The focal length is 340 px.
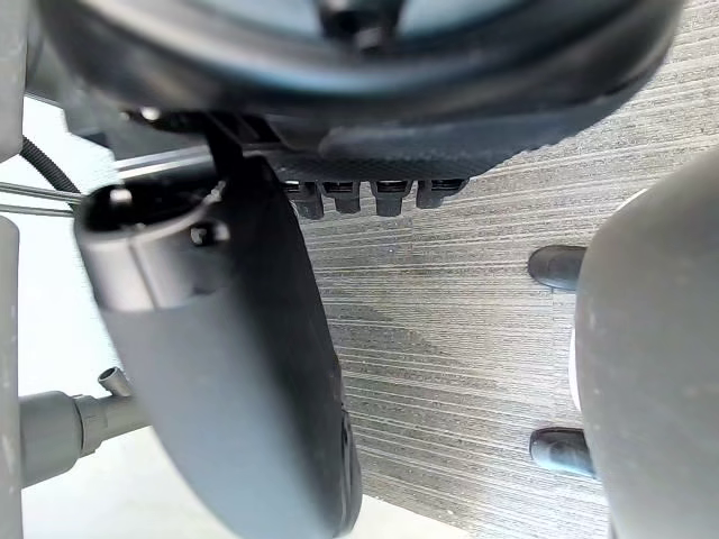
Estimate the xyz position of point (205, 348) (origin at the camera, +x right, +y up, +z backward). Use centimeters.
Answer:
(-2.4, -1.1, -5.1)

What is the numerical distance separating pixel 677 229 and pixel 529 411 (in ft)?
1.710

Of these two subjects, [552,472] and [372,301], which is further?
[372,301]

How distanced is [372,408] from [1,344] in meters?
0.641

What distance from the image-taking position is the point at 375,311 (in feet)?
2.396

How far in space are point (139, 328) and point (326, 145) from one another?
0.047 meters

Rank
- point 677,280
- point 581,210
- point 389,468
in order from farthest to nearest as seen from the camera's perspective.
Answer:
1. point 389,468
2. point 581,210
3. point 677,280

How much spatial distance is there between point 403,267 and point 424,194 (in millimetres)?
581

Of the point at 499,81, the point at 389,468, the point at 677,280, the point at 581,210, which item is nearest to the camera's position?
the point at 499,81

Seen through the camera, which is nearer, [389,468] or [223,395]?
[223,395]

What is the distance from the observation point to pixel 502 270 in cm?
59.9

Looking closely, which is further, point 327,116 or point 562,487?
point 562,487

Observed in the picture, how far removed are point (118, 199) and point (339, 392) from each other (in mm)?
58

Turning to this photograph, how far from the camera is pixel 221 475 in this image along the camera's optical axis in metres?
0.060

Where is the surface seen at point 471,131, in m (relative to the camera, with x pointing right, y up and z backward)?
(0.019, 0.026, -0.061)

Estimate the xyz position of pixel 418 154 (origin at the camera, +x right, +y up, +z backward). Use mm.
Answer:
(12, 27, -75)

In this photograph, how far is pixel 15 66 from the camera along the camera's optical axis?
0.150 metres

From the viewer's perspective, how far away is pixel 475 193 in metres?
0.621

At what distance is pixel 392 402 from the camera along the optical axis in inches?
27.97

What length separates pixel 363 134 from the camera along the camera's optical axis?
6.2 cm

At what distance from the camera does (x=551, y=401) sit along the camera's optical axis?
0.566 meters

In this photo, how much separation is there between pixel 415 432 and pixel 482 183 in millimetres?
504

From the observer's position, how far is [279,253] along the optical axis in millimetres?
61
